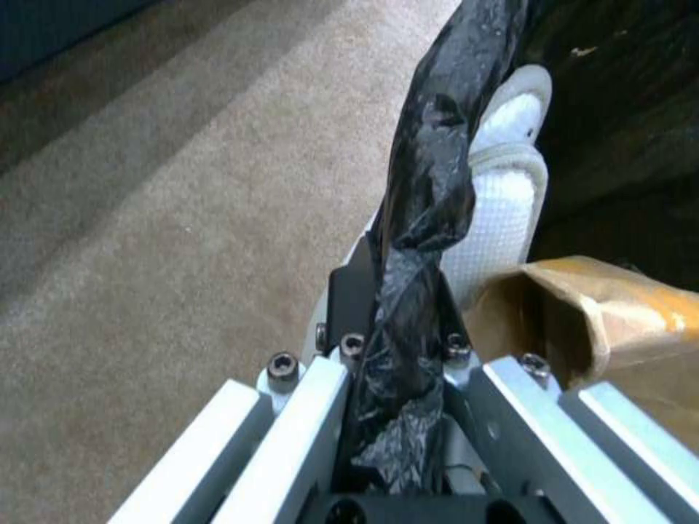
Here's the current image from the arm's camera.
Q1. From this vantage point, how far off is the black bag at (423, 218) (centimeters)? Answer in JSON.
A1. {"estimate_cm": 9.6}

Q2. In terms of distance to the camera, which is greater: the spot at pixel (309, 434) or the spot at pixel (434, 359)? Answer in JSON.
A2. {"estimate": "spot at pixel (434, 359)"}

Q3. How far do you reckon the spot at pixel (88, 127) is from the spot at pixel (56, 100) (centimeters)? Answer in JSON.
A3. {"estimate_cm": 5.7}

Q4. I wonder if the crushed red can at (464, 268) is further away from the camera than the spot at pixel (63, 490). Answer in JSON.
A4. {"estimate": null}

